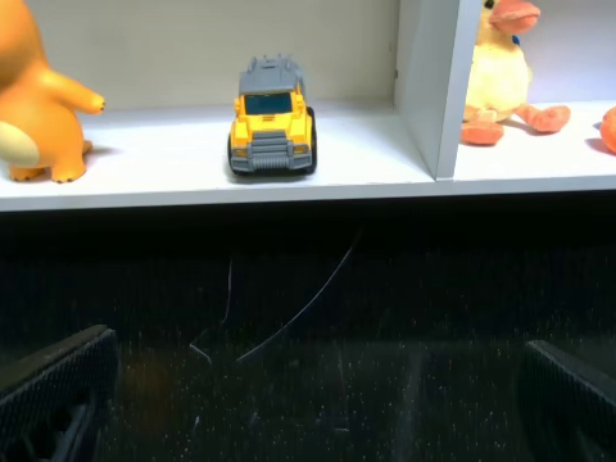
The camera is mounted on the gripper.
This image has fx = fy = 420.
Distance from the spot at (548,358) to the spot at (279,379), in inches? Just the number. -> 8.2
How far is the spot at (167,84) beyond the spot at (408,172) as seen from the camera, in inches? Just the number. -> 5.3
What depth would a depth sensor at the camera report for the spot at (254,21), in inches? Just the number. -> 16.0
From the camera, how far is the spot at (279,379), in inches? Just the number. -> 10.7
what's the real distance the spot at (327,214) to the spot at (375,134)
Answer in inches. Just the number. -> 4.2
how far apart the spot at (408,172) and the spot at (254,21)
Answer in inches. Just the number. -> 9.1
